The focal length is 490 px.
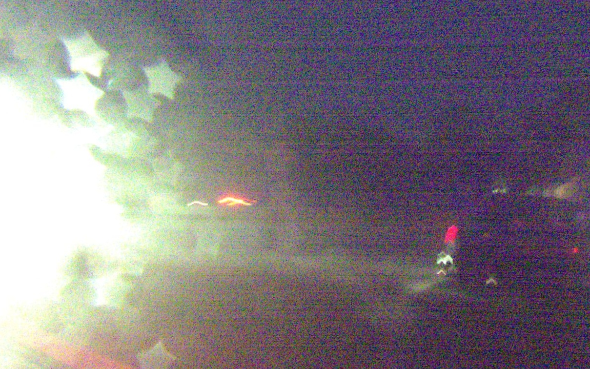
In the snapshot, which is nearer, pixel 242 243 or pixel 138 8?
pixel 138 8

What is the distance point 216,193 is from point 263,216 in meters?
18.0

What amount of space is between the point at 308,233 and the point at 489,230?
10.5m

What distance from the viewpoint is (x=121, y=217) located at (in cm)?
2726

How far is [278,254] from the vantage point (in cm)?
1126

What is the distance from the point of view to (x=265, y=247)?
1275cm

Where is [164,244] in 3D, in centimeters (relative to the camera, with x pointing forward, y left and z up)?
(1412, 376, -168)

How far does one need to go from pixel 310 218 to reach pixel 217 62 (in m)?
16.7

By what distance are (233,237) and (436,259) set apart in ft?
32.3

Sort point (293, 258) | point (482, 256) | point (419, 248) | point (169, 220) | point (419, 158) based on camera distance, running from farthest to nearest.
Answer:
point (419, 158), point (169, 220), point (293, 258), point (419, 248), point (482, 256)

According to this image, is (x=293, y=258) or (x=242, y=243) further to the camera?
(x=242, y=243)

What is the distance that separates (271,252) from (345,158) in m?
62.7

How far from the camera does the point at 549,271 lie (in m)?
5.91

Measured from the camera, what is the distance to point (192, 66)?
5.23 ft

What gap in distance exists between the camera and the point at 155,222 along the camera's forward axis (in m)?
24.9

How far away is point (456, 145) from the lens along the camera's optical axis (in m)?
60.4

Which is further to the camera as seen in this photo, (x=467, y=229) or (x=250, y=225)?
(x=250, y=225)

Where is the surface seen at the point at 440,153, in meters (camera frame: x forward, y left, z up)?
(48.32, -14.58, 3.01)

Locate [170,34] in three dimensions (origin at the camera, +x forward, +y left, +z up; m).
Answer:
(1.50, 0.38, 0.45)

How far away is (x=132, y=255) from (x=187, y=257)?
1599 mm

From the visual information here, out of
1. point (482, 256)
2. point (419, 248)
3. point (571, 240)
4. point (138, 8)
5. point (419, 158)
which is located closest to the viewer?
point (138, 8)

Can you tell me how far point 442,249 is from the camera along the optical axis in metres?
6.79

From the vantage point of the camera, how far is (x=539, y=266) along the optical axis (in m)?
6.04
